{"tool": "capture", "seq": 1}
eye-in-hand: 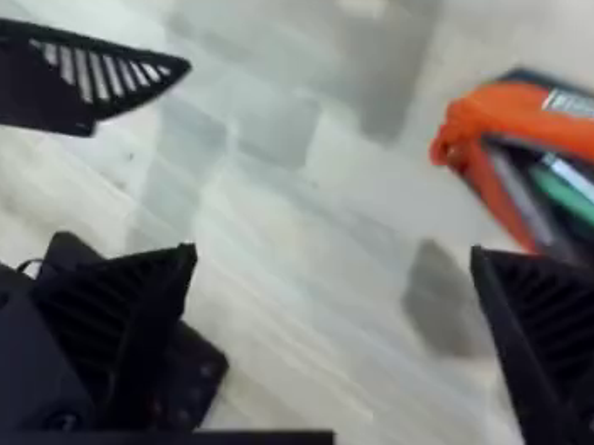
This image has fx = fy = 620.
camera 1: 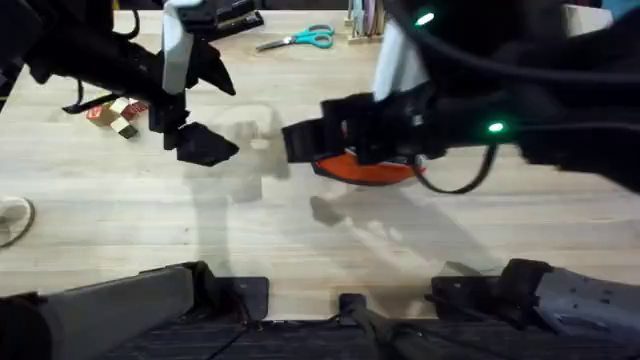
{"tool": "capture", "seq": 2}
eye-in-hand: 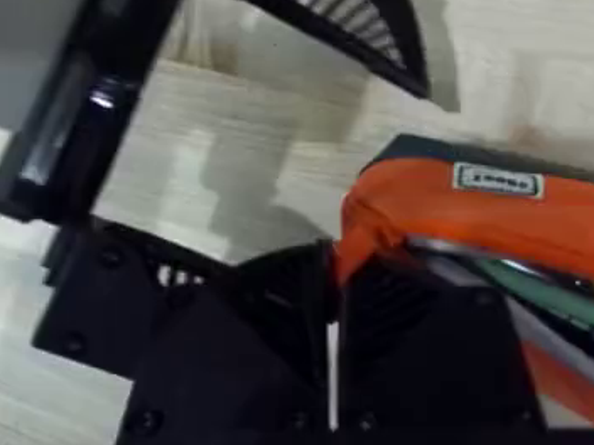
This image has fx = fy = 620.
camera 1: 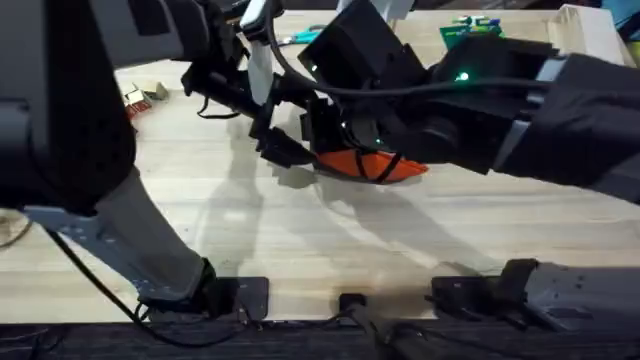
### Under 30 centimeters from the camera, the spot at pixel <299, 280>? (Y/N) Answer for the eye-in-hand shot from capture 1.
N.

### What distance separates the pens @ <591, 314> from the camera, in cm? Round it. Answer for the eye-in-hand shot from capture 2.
Around 25 centimeters.

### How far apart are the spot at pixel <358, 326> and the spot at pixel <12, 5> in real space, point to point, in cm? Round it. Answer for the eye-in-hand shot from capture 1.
Around 44 centimeters.

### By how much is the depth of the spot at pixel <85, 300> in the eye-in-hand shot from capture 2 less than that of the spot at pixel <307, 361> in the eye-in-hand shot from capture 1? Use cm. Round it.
24 centimeters.

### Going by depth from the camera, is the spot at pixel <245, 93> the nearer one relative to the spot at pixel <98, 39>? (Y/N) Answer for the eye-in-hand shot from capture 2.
N.

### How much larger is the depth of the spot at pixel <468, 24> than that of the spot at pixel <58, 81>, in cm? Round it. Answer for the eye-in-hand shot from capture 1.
Around 11 centimeters.

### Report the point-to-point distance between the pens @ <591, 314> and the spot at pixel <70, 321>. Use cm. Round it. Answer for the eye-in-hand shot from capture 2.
Around 20 centimeters.

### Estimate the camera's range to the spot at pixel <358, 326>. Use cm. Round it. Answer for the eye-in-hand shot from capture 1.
Around 42 centimeters.

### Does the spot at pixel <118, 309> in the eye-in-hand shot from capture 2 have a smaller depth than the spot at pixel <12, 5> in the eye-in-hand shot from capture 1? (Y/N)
Y.

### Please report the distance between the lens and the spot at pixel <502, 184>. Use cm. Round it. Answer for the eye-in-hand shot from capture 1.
Around 33 centimeters.

